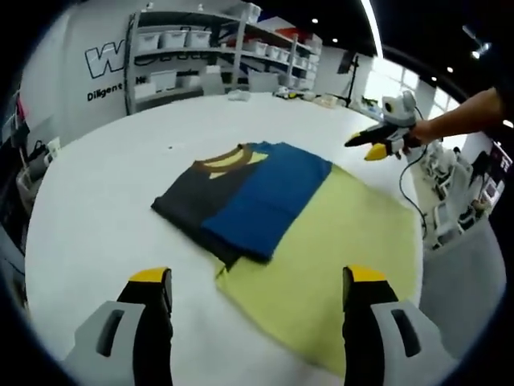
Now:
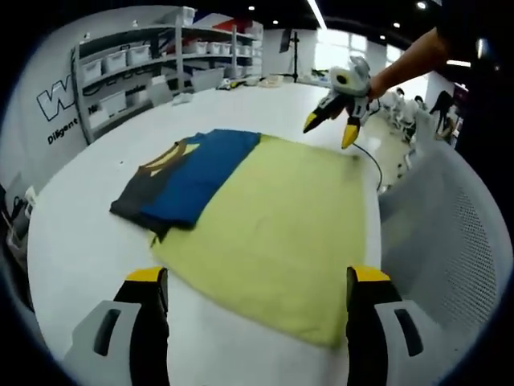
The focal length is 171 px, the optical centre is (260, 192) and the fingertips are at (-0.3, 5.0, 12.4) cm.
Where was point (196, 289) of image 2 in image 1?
[267, 335]
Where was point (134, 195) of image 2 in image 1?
[186, 196]
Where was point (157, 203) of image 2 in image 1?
[221, 218]
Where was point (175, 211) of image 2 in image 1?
[246, 237]
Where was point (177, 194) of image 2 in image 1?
[247, 214]
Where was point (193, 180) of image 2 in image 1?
[265, 200]
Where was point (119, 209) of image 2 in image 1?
[166, 209]
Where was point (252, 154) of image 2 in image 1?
[326, 185]
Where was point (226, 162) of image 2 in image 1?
[300, 188]
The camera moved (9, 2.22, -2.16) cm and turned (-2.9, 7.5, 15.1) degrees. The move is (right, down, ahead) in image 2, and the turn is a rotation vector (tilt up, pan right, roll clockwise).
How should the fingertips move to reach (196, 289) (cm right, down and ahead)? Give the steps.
Match in image 1: (267, 335)
Lens distortion: too large to triangulate
Estimated depth ≈ 14.9 cm
Right of the camera ≈ -6.7 cm
Down from the camera ≈ 10.2 cm
Offset = (right, down, depth) − fingertips = (-6.7, 10.2, 14.9) − (-0.3, 5.0, 12.4) = (-6.4, 5.2, 2.5) cm
Between the fingers? no
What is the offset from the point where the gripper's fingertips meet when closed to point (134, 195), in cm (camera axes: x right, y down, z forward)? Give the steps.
Match in image 1: (186, 196)
Lens distortion: too large to triangulate
Estimated depth ≈ 24.7 cm
Right of the camera ≈ -22.6 cm
Down from the camera ≈ 0.5 cm
Offset = (right, down, depth) − fingertips = (-22.6, 0.5, 24.7) − (-0.3, 5.0, 12.4) = (-22.3, -4.5, 12.3) cm
Between the fingers? no
